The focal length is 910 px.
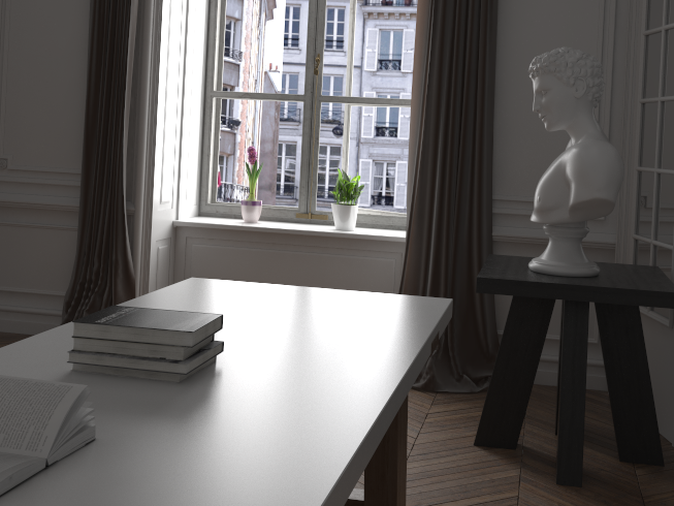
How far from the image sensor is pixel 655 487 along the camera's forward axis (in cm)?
350

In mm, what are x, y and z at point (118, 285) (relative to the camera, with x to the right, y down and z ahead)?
(-1222, 174, 5231)

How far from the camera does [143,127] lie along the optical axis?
17.1 feet

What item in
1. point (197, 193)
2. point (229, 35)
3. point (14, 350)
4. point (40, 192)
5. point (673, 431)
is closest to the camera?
point (14, 350)

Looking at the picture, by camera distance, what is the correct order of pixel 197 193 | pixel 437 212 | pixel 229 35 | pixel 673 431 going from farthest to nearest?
pixel 229 35
pixel 197 193
pixel 437 212
pixel 673 431

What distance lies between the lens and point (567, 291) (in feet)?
11.2

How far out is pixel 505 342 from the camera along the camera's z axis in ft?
12.5

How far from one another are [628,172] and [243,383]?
316 cm

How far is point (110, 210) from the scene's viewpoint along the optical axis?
5.24 metres

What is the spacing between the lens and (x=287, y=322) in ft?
8.25

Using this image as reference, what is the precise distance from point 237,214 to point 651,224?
2.69 m

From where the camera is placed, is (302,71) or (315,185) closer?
(315,185)

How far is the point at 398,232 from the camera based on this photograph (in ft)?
18.1

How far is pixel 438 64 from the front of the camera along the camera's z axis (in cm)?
470

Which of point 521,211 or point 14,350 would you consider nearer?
point 14,350

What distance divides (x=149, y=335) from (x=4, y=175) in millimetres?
3993

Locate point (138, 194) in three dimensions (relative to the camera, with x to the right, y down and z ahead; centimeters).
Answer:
(-113, -34, 526)

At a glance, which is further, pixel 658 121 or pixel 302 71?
pixel 302 71

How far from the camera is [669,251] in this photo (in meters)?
4.05

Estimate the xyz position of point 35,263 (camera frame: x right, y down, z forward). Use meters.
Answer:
(-1.77, 0.06, 5.51)

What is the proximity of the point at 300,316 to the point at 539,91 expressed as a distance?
1.61 m

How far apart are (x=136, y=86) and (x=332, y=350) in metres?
3.45

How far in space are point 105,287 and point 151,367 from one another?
3.54 m
